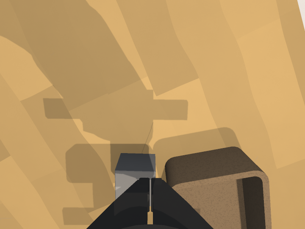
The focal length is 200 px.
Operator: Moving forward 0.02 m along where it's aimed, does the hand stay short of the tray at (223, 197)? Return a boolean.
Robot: True
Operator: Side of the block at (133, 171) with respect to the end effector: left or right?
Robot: left
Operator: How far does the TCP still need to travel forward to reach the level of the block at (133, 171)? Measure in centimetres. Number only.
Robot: 1.2
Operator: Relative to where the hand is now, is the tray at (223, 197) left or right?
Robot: right
